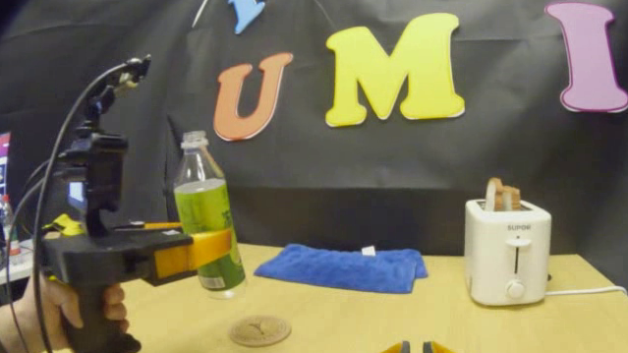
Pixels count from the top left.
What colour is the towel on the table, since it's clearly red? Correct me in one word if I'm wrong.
Blue
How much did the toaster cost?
Can't tell from the photo.
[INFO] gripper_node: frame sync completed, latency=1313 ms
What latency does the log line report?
The log line reports a latency of 1313 ms.
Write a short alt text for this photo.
A hand-held gripper holds a bottle over a table with a towel and a small kitchen appliance, in front of a black backdrop with large letters.
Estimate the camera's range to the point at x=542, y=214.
Roughly 15.1 inches.
